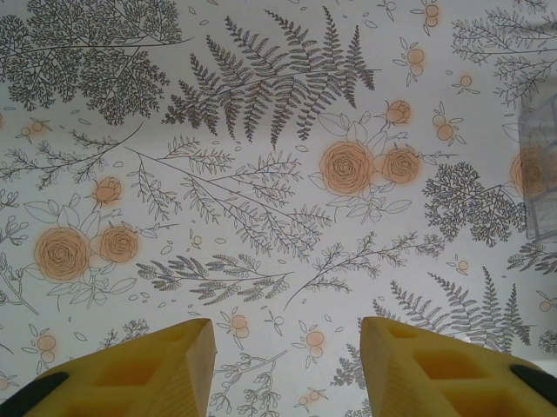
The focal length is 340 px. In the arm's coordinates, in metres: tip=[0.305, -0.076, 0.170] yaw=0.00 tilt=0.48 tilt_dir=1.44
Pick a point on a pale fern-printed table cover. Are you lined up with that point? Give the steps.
Pale fern-printed table cover: pixel (285, 169)
Spot straight below the gripper: (272, 261)
Error right in the image ~ 0.011 m
Error up in the image ~ 0.067 m
Image right, in the arm's axes = (cos(yaw), sin(yaw)) = (cos(0.00), sin(0.00)) = (1.000, 0.000)
Image up, in the arm's axes = (-sin(yaw), cos(yaw)) = (0.000, 1.000)
Move = error right * image right + error up * image up = 0.011 * (1.000, 0.000) + 0.067 * (0.000, 1.000) = (0.011, 0.067) m
New position = tip + move = (0.305, -0.076) + (0.011, 0.067) = (0.316, -0.009) m
Distance to move = sqrt(0.011**2 + 0.067**2) = 0.068 m
Lined up (within 0.02 m)? 0.068 >= 0.02, so no
